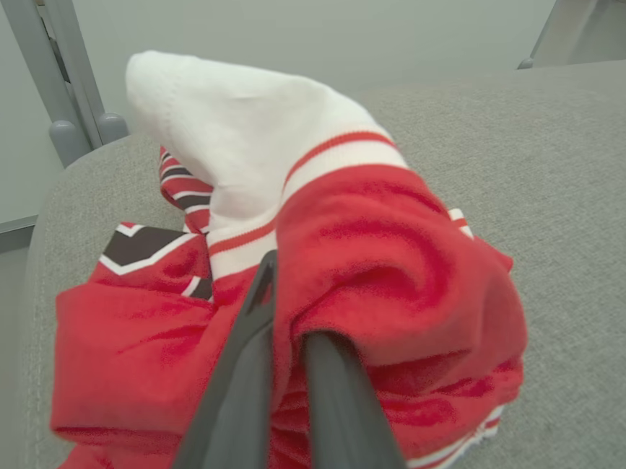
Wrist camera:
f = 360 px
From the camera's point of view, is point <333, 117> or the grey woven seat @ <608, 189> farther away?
The grey woven seat @ <608, 189>
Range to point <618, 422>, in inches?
5.8 inches
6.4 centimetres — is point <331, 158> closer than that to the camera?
No
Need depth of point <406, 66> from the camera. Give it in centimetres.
72.4 centimetres
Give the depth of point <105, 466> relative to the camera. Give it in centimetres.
11.5 centimetres
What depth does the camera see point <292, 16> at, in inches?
21.7 inches
